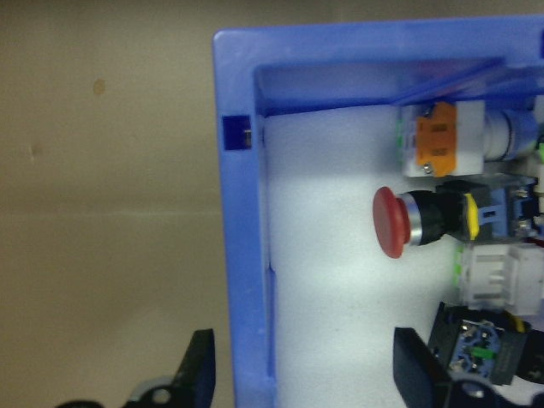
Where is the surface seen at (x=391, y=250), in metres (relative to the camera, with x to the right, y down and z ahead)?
(0.063, 0.025, 0.208)

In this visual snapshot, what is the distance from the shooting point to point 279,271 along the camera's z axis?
238 millimetres

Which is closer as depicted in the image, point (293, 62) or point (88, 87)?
point (293, 62)

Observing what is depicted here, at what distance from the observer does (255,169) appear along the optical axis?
0.410 ft

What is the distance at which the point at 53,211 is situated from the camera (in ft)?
0.848

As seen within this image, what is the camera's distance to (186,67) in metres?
0.245

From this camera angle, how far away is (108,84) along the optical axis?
0.809 ft

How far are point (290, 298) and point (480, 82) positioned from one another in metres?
0.154

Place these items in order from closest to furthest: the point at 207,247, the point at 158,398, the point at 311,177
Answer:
the point at 158,398, the point at 311,177, the point at 207,247

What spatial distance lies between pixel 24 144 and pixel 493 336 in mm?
299

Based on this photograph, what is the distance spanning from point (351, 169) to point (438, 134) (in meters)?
0.051

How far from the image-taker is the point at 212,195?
0.841 ft

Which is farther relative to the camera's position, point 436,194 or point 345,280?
point 345,280

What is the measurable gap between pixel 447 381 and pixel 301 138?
0.149 m

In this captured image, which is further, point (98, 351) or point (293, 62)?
point (98, 351)

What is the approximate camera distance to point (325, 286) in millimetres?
240

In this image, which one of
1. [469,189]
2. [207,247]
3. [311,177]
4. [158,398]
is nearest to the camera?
[158,398]

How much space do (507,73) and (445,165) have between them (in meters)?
0.073

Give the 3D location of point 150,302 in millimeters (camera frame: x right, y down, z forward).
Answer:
(-82, 66, 268)

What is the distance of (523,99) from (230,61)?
6.50 inches

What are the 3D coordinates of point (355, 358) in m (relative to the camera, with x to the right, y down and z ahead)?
(0.052, 0.097, 0.247)

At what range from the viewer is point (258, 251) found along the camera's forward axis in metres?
0.129

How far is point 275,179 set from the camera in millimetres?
231
